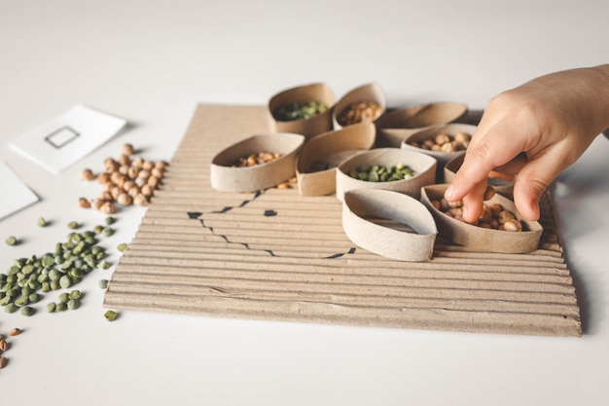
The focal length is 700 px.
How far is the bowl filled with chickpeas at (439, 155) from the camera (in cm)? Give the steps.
Edges: (476, 127), (437, 169)
Physical size ≈ 3.8 cm
Apparent size = √((476 - 437)² + (169 - 127)²) = 57 px
Depth = focal length × physical size / apparent size = 700 × 3.8 / 57 = 46.7 cm
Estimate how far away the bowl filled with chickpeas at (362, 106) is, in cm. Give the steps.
Edges: (332, 112), (386, 100)
Physical size ≈ 4.0 cm
Apparent size = √((386 - 332)² + (112 - 100)²) = 55 px
Depth = focal length × physical size / apparent size = 700 × 4.0 / 55 = 50.9 cm
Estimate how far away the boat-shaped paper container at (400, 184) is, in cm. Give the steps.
Edges: (335, 175), (436, 172)
Physical size ≈ 6.4 cm
Apparent size = √((436 - 335)² + (175 - 172)²) = 101 px
Depth = focal length × physical size / apparent size = 700 × 6.4 / 101 = 44.4 cm
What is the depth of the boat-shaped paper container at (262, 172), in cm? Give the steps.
Edges: (210, 168), (297, 157)
Physical size ≈ 5.9 cm
Apparent size = √((297 - 210)² + (168 - 157)²) = 88 px
Depth = focal length × physical size / apparent size = 700 × 5.9 / 88 = 46.9 cm
